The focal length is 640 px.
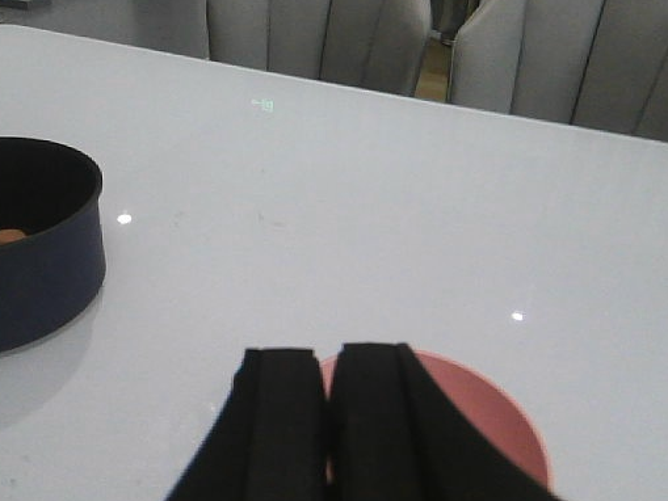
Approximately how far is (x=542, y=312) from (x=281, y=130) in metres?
0.394

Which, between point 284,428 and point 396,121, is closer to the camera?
point 284,428

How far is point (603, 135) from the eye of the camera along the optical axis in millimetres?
825

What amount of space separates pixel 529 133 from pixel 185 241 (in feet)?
1.565

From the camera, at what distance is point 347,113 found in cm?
83.0

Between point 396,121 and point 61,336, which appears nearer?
point 61,336

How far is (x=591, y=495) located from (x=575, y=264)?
0.243 meters

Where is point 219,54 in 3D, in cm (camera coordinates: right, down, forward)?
(-24.8, -42.7, 138.3)

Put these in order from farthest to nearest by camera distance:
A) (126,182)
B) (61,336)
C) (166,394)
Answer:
1. (126,182)
2. (61,336)
3. (166,394)

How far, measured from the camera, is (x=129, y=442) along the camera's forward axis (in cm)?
37.7

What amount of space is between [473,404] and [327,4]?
119.5 centimetres

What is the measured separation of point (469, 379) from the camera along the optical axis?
365mm

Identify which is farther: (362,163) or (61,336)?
(362,163)

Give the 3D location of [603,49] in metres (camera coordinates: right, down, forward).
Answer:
(0.500, -0.375, 1.212)

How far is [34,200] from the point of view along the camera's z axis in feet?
1.724

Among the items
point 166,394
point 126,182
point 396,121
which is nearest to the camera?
point 166,394

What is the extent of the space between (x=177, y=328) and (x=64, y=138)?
0.361m

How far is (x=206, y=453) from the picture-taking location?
84 millimetres

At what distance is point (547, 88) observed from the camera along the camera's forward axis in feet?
4.111

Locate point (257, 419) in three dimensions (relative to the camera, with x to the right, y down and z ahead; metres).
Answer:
(-0.011, 0.023, 0.091)

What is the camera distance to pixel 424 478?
8.3 cm

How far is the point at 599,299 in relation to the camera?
532 millimetres

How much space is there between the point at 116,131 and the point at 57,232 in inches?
14.56
